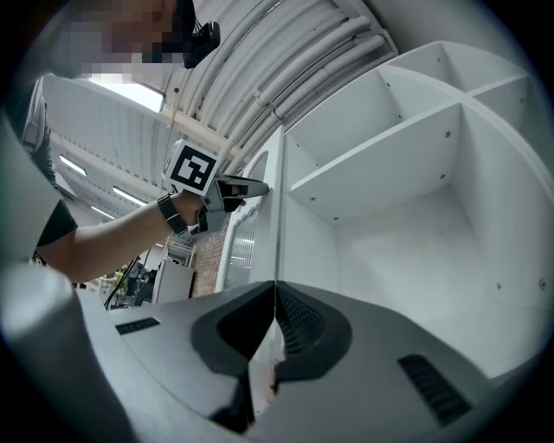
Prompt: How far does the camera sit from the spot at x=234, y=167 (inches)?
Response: It's 52.6 inches away.

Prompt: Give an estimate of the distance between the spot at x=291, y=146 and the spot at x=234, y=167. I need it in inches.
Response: Somewhere around 43.6 inches.

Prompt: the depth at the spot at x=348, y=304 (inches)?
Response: Around 2.6 inches.

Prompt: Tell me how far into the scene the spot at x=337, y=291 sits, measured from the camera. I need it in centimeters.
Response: Approximately 31.9 centimeters.

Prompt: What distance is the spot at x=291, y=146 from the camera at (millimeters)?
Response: Close to 411 millimeters.

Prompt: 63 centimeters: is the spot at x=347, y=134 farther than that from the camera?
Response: No.

